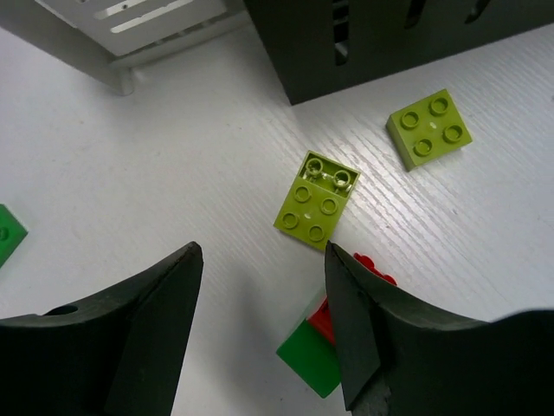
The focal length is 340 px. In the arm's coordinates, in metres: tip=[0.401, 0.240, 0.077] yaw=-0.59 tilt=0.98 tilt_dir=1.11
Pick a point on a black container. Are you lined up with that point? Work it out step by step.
Black container: pixel (389, 35)
Spot straight below the gripper: (285, 248)
Error right in the image ≈ 0.056 m
Error up in the image ≈ 0.098 m
Image right, in the arm's axes = (cos(yaw), sin(yaw)) = (cos(-0.59), sin(-0.59)) = (0.831, -0.556)
Image up, in the arm's axes = (-sin(yaw), cos(yaw)) = (0.556, 0.831)
Move = error right × image right + error up × image up = 0.056 × (0.831, -0.556) + 0.098 × (0.556, 0.831) = (0.101, 0.050) m
Target = tip + move = (0.401, 0.240) + (0.101, 0.050) = (0.502, 0.290) m
Distance to move = √(0.101² + 0.050²) = 0.113 m
Lined up (within 0.02 m)? 0.113 ≥ 0.02, so no
